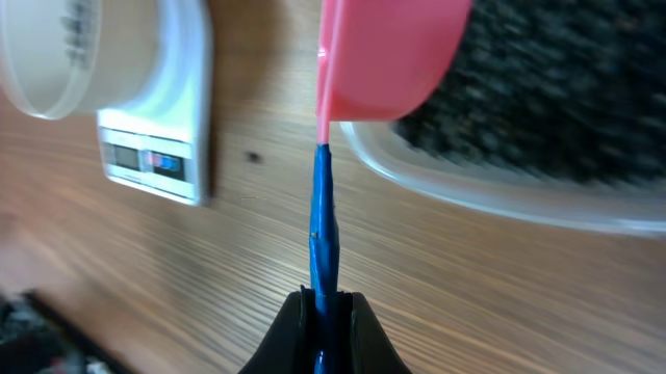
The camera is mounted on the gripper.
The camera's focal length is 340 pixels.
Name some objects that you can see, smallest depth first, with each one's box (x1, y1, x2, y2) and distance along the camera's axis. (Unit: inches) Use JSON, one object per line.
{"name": "clear bowl", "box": [341, 122, 666, 235], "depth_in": 4.6}
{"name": "black granular material", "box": [396, 0, 666, 185], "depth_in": 6.1}
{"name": "white cup", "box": [0, 0, 158, 119], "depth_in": 12.6}
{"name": "white digital kitchen scale", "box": [98, 0, 213, 205], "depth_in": 12.8}

